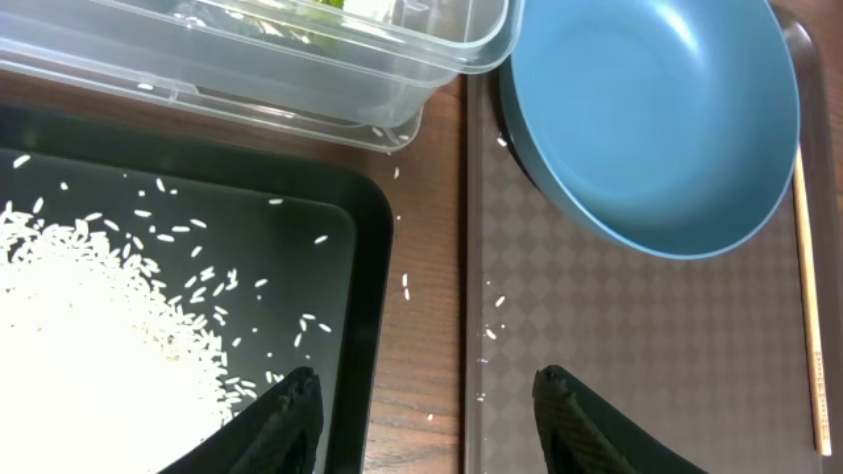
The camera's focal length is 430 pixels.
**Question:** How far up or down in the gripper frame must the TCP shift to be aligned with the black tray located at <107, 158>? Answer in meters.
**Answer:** 0.021 meters up

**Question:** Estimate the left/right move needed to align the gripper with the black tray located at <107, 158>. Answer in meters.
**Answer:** 0.141 meters left

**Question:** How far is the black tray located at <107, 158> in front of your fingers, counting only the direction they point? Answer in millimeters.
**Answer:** approximately 115 millimeters

